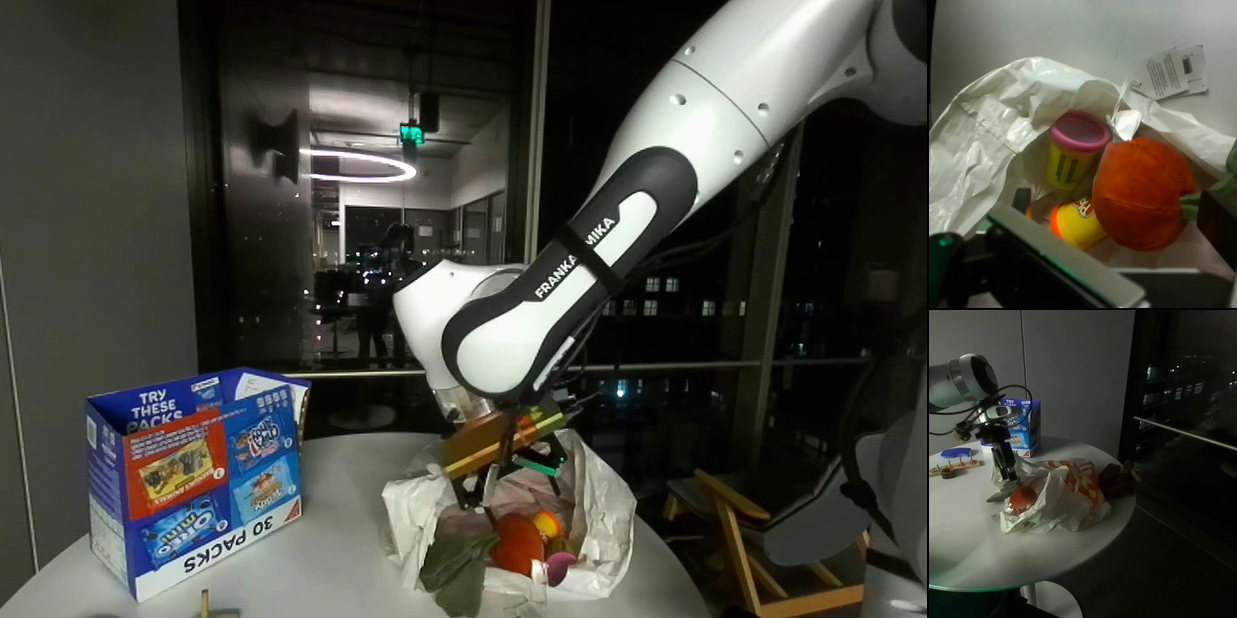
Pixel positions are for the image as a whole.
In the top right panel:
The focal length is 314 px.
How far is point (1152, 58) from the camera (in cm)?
24.2
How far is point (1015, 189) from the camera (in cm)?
27.2
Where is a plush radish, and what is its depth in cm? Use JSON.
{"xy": [1141, 192], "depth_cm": 20.4}
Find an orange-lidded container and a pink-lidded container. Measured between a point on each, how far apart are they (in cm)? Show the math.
Orange-lidded container: at (1081, 224), depth ≈ 26.9 cm
Pink-lidded container: at (1068, 166), depth ≈ 25.6 cm
Offset in the image plane ≈ 5.1 cm
Depth offset = 26.9 − 25.6 = 1.3 cm
Straight-line distance = √(offset in the image plane² + depth offset²) = √(5.1² + 1.3²) = 5.3 cm
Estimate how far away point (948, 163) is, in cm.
23.7
